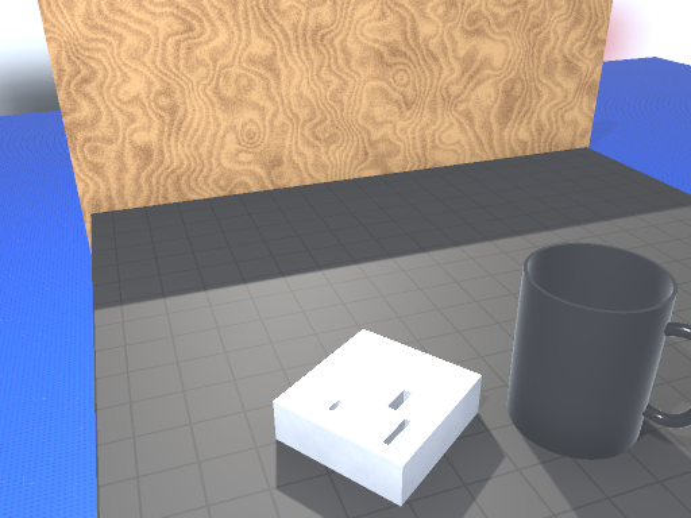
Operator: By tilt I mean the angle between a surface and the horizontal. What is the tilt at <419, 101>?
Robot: roughly 90°
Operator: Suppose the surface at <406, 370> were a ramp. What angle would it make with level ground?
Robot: roughly 0°
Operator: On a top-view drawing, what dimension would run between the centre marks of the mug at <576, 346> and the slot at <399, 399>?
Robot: roughly 137 mm
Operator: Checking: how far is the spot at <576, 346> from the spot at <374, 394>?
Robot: roughly 144 mm
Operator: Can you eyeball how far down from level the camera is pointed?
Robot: roughly 28°
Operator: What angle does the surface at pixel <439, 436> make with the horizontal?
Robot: roughly 89°
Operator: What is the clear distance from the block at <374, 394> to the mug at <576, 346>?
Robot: roughly 22 mm
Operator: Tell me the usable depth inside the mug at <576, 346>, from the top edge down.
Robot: roughly 119 mm
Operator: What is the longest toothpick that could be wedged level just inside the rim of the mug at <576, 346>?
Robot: roughly 94 mm
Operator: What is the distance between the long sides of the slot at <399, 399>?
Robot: roughly 8 mm
